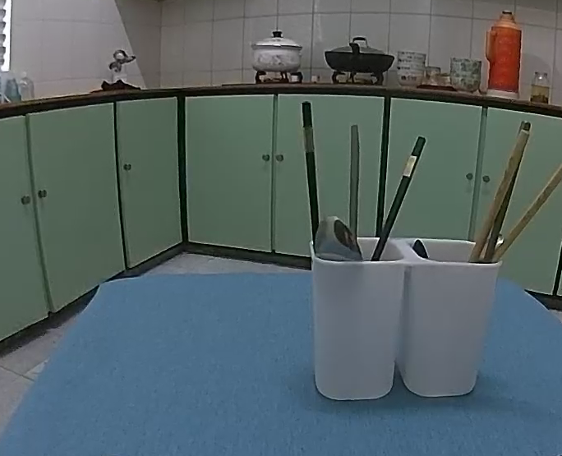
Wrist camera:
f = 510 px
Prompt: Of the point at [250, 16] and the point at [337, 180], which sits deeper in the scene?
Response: the point at [250, 16]

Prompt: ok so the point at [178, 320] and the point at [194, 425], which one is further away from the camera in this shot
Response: the point at [178, 320]

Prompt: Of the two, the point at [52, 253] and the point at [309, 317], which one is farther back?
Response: the point at [52, 253]

